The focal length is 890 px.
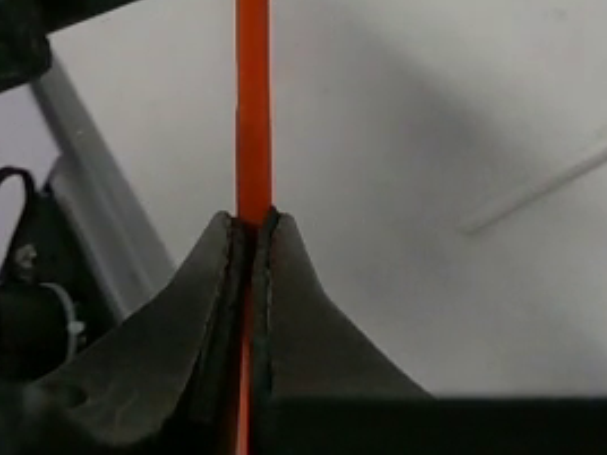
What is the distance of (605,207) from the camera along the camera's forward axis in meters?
0.312

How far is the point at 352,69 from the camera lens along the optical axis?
40.7 centimetres

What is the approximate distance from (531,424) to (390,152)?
354mm

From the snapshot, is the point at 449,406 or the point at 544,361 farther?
the point at 544,361

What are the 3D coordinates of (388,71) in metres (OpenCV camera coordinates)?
(0.038, -0.070, 0.390)

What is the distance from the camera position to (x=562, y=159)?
0.325 metres

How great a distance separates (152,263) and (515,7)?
0.255 m

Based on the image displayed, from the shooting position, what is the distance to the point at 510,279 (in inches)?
13.24

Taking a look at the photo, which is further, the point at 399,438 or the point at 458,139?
the point at 458,139

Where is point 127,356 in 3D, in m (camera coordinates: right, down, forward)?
(-0.017, 0.012, 0.087)

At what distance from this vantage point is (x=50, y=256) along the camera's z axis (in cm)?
56.4

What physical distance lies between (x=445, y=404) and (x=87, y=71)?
580 millimetres

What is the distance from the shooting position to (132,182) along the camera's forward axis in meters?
0.529

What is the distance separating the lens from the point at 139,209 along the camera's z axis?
520 millimetres

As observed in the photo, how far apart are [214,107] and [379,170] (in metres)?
0.128

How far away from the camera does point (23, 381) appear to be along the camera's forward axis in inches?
19.22

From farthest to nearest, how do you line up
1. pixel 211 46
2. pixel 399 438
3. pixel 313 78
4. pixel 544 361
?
1. pixel 211 46
2. pixel 313 78
3. pixel 544 361
4. pixel 399 438

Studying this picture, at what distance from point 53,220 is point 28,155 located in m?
0.070

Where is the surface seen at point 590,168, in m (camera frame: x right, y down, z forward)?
(0.102, -0.021, 0.317)

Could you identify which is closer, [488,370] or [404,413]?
[404,413]

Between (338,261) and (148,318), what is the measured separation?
30.5 centimetres

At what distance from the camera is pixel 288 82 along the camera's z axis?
17.21 inches

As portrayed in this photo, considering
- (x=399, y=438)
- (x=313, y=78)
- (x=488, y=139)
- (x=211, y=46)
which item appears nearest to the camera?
(x=399, y=438)
